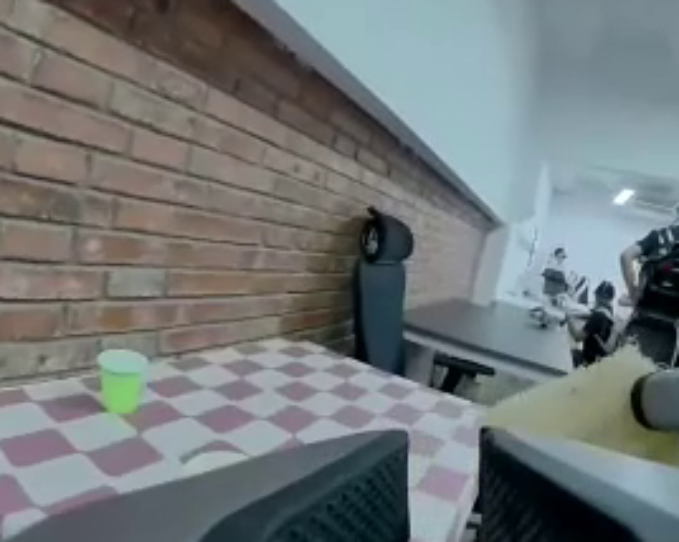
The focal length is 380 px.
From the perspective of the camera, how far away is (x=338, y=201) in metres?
1.181

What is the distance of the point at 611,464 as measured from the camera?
0.228ft

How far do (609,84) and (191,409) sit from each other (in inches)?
145.36

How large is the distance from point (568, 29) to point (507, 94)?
1.315 m

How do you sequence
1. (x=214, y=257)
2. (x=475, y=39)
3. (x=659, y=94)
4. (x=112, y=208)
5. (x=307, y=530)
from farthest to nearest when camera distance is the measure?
(x=659, y=94) → (x=475, y=39) → (x=214, y=257) → (x=112, y=208) → (x=307, y=530)

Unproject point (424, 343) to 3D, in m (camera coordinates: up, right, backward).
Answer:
(-0.291, 0.327, -1.485)

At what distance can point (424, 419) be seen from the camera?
751 mm

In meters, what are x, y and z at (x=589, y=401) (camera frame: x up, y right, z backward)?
(-0.059, 0.104, -0.137)

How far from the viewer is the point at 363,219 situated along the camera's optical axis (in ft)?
4.381

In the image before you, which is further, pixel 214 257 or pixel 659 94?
pixel 659 94

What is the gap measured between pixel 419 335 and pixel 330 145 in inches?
32.59

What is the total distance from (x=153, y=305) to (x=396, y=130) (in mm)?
877

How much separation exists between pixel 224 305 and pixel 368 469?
33.80 inches

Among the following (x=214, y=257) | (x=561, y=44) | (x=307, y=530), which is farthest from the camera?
(x=561, y=44)

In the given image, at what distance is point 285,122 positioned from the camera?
35.95 inches

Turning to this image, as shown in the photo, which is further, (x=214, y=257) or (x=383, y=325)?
(x=383, y=325)

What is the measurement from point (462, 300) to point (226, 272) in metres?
2.113

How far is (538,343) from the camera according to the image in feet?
5.199

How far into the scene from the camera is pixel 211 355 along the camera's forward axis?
0.882 meters

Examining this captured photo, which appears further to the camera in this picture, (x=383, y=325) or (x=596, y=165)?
(x=596, y=165)

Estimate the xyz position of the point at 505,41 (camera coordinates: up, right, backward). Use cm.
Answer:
(128.4, 85.7, -176.5)

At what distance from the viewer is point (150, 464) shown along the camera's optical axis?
0.482 m

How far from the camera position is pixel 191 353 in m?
0.856
